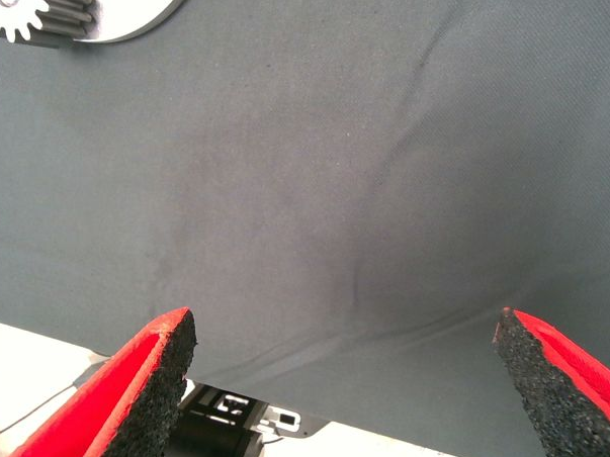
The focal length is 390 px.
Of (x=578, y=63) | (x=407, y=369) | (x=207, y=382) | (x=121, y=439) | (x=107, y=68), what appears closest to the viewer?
(x=121, y=439)

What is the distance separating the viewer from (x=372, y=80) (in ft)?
0.578

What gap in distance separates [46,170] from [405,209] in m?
0.201

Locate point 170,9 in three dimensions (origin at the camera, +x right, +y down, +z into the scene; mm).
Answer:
(-62, -101, 181)

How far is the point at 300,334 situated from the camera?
225mm

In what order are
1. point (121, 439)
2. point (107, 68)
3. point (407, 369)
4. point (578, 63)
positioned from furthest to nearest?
point (407, 369) → point (107, 68) → point (578, 63) → point (121, 439)

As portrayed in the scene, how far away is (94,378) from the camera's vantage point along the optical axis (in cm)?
7.0

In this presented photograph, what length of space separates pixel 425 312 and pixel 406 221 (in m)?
0.052

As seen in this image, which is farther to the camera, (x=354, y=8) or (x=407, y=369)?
(x=407, y=369)

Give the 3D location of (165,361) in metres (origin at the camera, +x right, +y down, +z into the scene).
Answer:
(-0.028, 0.027, 0.079)

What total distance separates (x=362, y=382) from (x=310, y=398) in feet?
0.116

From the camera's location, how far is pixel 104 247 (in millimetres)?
232

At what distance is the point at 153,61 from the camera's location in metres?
0.192

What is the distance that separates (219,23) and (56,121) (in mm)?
107

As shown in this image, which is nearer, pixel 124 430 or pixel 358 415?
pixel 124 430

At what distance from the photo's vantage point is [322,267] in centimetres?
21.0

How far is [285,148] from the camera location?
0.193 metres

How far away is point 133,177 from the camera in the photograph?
0.214 meters

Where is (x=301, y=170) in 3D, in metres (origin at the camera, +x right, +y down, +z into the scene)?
(-0.001, -0.029, 0.195)

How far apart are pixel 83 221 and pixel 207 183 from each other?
0.276ft

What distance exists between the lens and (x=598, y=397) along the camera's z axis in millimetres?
66

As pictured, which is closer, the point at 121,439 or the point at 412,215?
the point at 121,439

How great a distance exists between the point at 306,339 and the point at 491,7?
18.6 cm
